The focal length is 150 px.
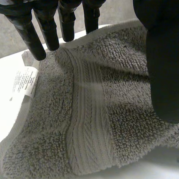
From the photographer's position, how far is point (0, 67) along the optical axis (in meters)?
0.517

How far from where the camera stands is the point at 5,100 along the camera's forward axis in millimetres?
343

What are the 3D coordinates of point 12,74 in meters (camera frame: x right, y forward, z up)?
(-0.235, 0.457, 0.045)

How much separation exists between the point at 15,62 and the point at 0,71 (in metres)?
0.071

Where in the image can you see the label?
(25, 81)

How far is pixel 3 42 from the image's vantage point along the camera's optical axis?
0.600 metres

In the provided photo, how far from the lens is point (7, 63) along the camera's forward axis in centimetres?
54.1

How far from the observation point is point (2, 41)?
59.7 centimetres

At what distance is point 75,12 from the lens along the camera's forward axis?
0.779m

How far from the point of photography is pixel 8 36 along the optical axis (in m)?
0.606

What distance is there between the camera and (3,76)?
1.479 feet

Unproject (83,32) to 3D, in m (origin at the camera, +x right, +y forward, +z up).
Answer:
(-0.031, 0.814, 0.317)
